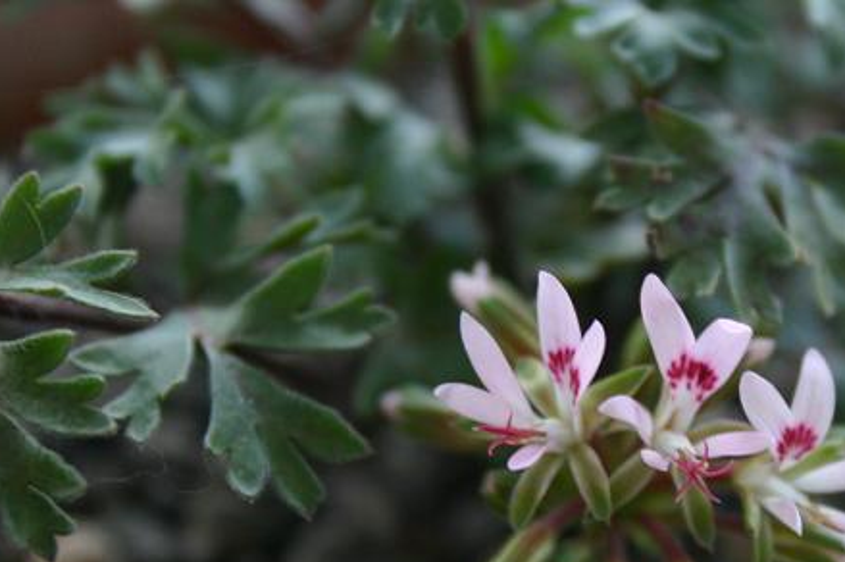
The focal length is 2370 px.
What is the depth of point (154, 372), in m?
0.162
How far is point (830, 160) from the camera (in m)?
0.178
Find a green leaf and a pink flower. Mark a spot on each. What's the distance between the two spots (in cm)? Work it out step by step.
Green leaf: at (247, 391), depth ~ 16.4 cm
Pink flower: at (686, 391), depth ~ 15.2 cm
Gap across the image ~ 3.0 cm
Depth gap = 16.4 - 15.2 = 1.2 cm
Total distance = sqrt(gap across the image**2 + depth gap**2) = sqrt(3.0**2 + 1.2**2) = 3.2 cm
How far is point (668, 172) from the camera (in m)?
0.168
